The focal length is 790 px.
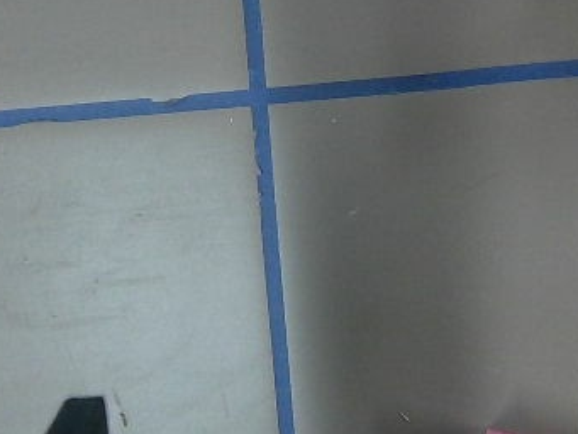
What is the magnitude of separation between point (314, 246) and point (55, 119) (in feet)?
0.56

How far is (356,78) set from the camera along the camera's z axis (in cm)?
46.5

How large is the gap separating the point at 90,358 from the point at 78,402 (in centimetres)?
36.6

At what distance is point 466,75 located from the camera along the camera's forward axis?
1.522ft

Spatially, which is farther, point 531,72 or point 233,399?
point 233,399

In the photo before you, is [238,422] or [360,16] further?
[238,422]

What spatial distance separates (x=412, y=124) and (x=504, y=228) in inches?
3.30

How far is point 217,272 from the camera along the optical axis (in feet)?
1.58

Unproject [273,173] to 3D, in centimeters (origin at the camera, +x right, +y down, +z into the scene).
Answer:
(-0.9, -2.6, 47.3)

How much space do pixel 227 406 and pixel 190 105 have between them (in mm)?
187

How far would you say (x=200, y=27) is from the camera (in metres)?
0.46

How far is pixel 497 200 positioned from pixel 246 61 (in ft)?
0.56

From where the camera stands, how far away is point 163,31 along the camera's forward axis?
1.513 ft

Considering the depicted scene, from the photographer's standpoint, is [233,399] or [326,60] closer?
[326,60]

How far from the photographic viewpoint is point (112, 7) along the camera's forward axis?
1.506 feet

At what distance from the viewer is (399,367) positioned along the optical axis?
491 millimetres

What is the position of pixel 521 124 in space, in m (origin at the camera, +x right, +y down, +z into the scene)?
(0.137, -0.054, 0.468)

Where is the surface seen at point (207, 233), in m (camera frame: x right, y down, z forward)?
(-0.049, 0.010, 0.479)

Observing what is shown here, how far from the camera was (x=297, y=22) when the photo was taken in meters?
0.46

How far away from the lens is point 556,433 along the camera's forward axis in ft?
1.63

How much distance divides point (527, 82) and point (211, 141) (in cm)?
18.9
